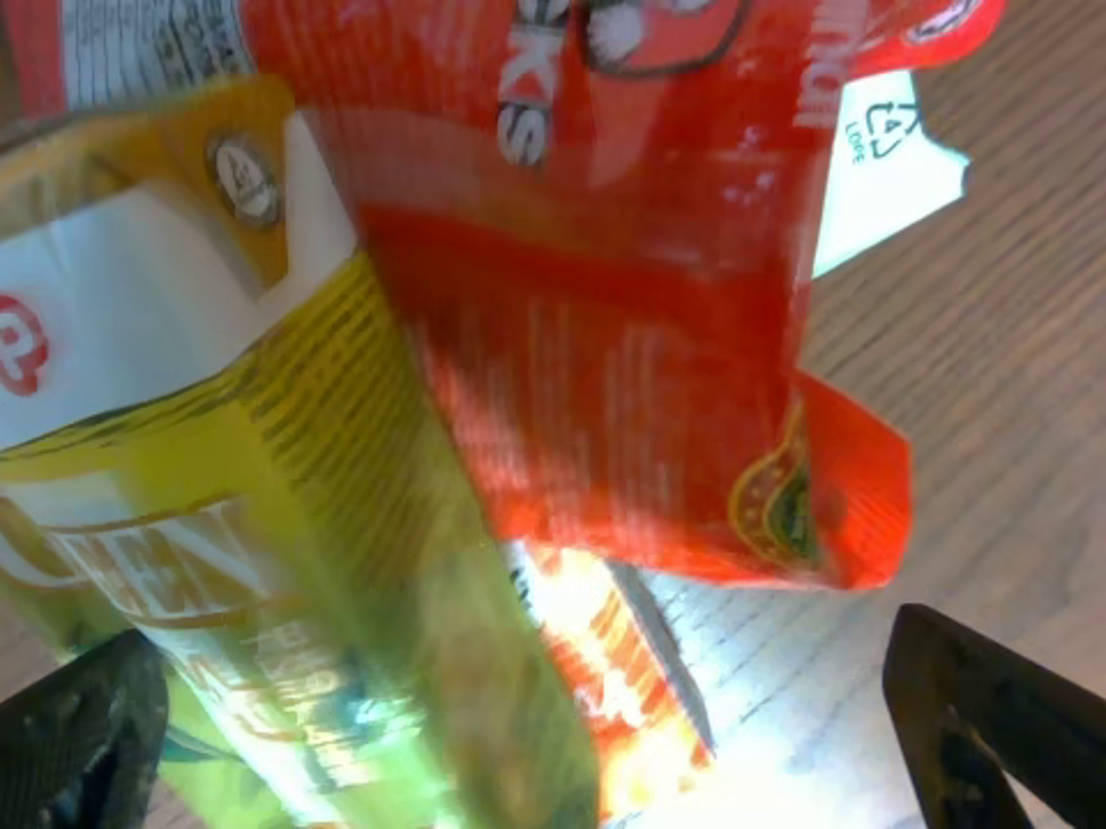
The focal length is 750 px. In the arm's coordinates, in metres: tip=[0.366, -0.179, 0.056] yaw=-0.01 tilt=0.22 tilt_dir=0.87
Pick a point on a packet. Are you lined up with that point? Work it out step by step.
Packet: at (93, 346)
Where the gripper would land: (466, 494)
Error right in the picture ~ -0.039 m
Error up in the picture ~ 0.047 m
Picture right, in the arm's axes = (cos(yaw), sin(yaw)) = (cos(-0.01), sin(-0.01)) = (1.000, -0.010)
Picture up, in the arm's axes = (-sin(yaw), cos(yaw)) = (0.010, 1.000)
Move = error right * picture right + error up * picture up = -0.039 * (1.000, -0.010) + 0.047 * (0.010, 1.000) = (-0.039, 0.047) m
New position = tip + move = (0.366, -0.179) + (-0.039, 0.047) = (0.327, -0.132) m
Length of the move = sqrt((-0.039)**2 + 0.047**2) = 0.061 m
Lined up (within 0.02 m)? 0.061 >= 0.02, so no
